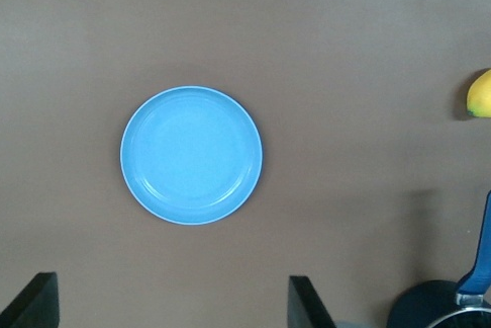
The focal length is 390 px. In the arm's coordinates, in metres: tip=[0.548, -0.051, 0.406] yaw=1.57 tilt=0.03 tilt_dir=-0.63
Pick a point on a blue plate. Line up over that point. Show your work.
Blue plate: at (192, 150)
Going straight down, the gripper lands at: (197, 144)
Error right in the picture ~ -0.008 m
Error up in the picture ~ -0.008 m
Picture right, in the arm's axes = (cos(yaw), sin(yaw)) = (cos(1.57), sin(1.57)) = (0.001, 1.000)
Picture up, in the arm's axes = (-sin(yaw), cos(yaw)) = (-1.000, 0.001)
Move = error right * picture right + error up * picture up = -0.008 * (0.001, 1.000) + (-0.008) * (-1.000, 0.001) = (0.008, -0.008) m
Goal = tip + move = (0.548, -0.051) + (0.008, -0.008) = (0.556, -0.059) m
Length of the move = sqrt(0.008**2 + (-0.008)**2) = 0.011 m
Lined up before moving (within 0.02 m)? 0.011 < 0.02, so yes
